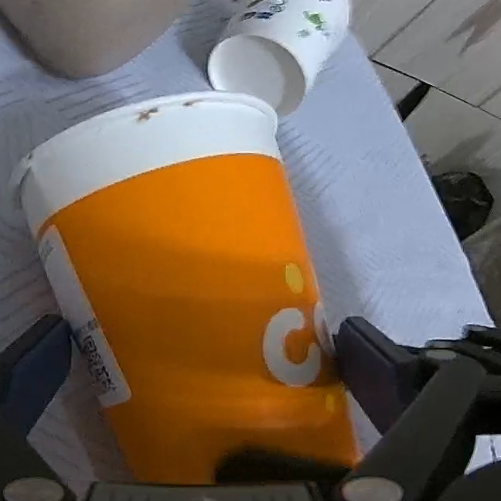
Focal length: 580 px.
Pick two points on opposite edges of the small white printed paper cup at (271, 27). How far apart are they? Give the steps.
Actual size ≈ 5.4 cm
Edge pixels: (237, 10), (330, 57)
Size in the image = √((330 − 237)² + (57 − 10)²) = 104 px
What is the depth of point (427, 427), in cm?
7.3
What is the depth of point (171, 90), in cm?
27.9
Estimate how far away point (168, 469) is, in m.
0.132
